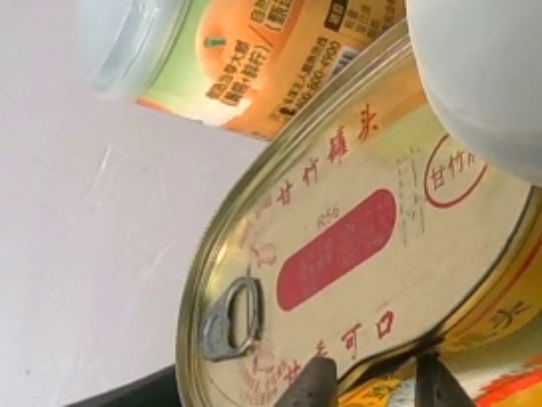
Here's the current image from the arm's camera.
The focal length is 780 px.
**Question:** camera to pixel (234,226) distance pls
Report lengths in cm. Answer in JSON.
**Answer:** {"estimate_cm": 22}

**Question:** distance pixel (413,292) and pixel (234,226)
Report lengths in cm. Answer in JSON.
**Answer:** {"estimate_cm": 9}

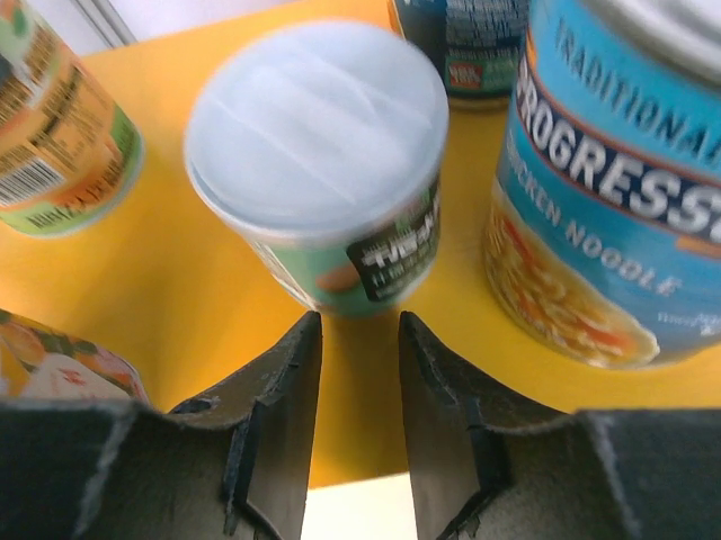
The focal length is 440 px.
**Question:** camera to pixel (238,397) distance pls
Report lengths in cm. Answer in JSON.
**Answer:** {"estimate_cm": 8}

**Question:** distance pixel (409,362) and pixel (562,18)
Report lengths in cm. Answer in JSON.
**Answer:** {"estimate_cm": 8}

